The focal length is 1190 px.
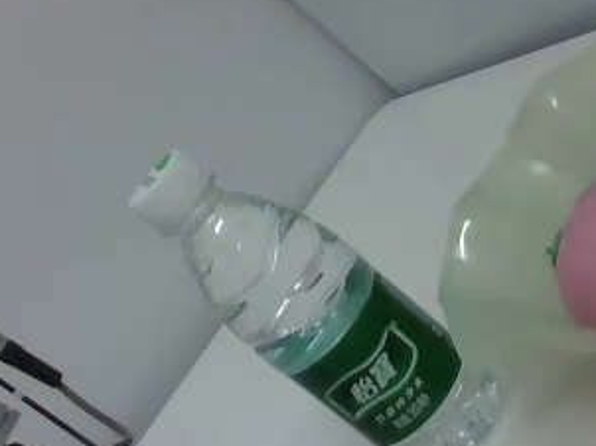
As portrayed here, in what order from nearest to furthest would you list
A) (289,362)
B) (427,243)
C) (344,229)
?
1. (289,362)
2. (427,243)
3. (344,229)

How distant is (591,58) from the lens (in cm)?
54.5

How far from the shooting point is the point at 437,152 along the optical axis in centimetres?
79.9

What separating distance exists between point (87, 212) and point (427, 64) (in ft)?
0.92

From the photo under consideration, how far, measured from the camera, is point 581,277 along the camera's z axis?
1.426 feet

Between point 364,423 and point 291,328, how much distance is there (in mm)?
56

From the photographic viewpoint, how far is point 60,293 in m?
0.90

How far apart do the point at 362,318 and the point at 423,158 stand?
0.35m

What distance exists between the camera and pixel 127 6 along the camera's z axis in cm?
90.9

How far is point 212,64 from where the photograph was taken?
0.94 metres

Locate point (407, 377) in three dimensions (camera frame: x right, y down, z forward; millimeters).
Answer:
(45, 64, 491)

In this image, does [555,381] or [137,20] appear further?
[137,20]

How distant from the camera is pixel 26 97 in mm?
883

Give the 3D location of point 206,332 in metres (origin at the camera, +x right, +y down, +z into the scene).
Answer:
(-0.072, 0.086, 0.939)

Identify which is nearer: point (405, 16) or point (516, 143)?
point (516, 143)

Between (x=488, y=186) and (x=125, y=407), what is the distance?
460 millimetres

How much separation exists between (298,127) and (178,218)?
1.624 ft

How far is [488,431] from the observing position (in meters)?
0.51

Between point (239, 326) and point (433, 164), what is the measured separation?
0.33 m

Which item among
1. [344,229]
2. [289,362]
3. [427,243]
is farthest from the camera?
[344,229]

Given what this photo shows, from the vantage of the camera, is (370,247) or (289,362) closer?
(289,362)

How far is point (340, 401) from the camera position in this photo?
19.59 inches

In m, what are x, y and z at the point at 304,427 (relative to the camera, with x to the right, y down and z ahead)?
(0.004, 0.115, 0.670)
